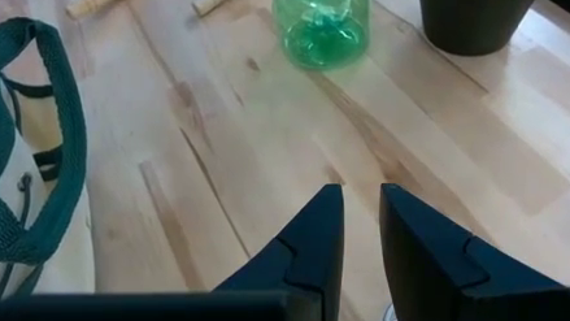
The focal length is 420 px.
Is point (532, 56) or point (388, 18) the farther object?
point (388, 18)

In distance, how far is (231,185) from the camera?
0.333 m

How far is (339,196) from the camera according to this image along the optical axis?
0.312 ft

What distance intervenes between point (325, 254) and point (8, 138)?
0.202m

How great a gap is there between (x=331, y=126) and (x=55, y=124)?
0.634ft

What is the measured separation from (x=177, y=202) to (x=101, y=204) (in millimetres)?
61

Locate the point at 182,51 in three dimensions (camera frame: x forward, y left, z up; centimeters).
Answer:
(42.2, 10.0, 10.8)

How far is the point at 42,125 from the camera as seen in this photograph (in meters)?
0.276

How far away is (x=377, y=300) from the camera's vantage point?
269 mm

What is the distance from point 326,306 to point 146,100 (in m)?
0.367

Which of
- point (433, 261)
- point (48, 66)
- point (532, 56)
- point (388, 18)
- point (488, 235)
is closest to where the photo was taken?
point (433, 261)

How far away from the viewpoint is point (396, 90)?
35.1 cm

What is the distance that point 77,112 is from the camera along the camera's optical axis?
245 millimetres

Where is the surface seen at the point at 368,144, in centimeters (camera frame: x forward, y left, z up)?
(32.9, -6.6, 1.2)

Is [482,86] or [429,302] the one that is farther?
[482,86]

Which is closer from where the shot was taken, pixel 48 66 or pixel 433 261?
pixel 433 261

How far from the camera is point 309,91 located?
36.7 centimetres

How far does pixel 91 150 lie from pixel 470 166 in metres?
0.311

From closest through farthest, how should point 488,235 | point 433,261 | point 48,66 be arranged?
point 433,261
point 48,66
point 488,235

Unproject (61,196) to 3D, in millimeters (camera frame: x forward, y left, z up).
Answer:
(212, 104, -17)

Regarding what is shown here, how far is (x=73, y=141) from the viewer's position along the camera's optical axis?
0.238 meters

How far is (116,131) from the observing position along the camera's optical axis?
383mm

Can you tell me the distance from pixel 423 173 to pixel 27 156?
0.248m
